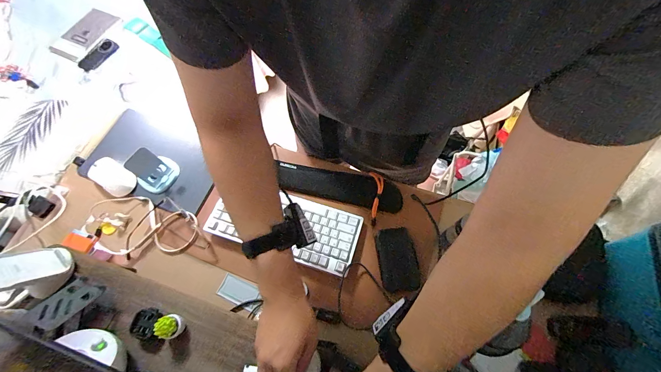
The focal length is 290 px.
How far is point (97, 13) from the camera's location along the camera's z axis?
1.114 metres

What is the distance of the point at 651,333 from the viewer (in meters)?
0.424

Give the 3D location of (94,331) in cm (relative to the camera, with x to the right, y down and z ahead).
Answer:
(-34.4, 21.2, 42.1)

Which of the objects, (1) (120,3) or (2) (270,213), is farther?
(1) (120,3)

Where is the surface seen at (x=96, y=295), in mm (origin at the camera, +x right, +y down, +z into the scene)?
(-373, 175, 460)

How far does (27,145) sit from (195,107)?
2.647 feet

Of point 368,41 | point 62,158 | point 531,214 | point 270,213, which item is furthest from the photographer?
point 62,158

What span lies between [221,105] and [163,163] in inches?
14.59

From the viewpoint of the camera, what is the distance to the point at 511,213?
249 millimetres

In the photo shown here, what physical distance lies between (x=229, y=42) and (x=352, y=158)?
1.248ft

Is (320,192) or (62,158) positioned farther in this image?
(62,158)

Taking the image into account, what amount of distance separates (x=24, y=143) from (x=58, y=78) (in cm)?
35.4

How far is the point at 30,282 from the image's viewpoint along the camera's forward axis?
1.520ft

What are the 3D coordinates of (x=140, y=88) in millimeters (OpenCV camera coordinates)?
(-657, -336, 997)

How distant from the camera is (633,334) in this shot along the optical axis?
44.0cm

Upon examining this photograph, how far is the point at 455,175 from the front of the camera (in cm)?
91.3

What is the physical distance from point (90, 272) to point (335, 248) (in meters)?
0.433

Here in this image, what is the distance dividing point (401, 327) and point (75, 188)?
80.3cm

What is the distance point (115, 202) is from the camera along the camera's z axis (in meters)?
0.652

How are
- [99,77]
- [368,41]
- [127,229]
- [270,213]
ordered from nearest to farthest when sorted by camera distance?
[368,41], [270,213], [127,229], [99,77]

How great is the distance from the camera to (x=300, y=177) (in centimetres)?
67.1

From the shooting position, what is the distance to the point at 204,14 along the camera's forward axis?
0.832 feet

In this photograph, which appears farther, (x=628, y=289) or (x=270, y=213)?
(x=628, y=289)
